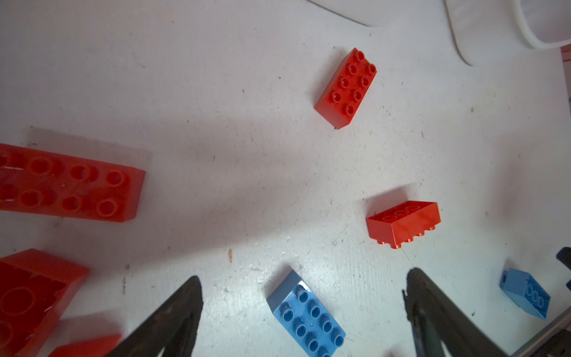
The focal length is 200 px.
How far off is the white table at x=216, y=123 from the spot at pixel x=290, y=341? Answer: Taking depth into account, the spot at pixel x=290, y=341 and the white table at x=216, y=123 are 17.9 centimetres apart.
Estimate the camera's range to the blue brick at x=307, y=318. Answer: The scene depth at the blue brick at x=307, y=318 is 15.6 centimetres.
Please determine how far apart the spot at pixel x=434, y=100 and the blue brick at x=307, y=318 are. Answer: The real-world distance between the spot at pixel x=434, y=100 and the blue brick at x=307, y=318 is approximately 27.4 centimetres.
